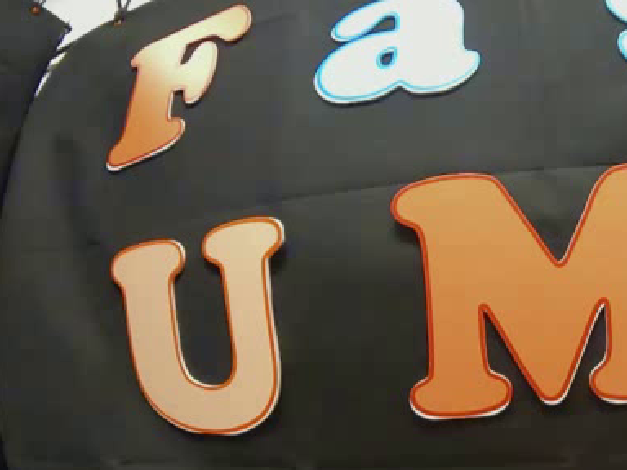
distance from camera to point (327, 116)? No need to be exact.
74 centimeters

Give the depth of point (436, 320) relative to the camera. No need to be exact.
61 centimeters

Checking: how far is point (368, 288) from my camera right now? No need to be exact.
66 centimeters

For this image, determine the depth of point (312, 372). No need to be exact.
66 centimeters

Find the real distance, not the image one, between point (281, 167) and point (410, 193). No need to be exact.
20 centimeters

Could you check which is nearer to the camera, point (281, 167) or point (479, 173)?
point (479, 173)

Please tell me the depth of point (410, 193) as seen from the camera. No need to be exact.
65 centimeters

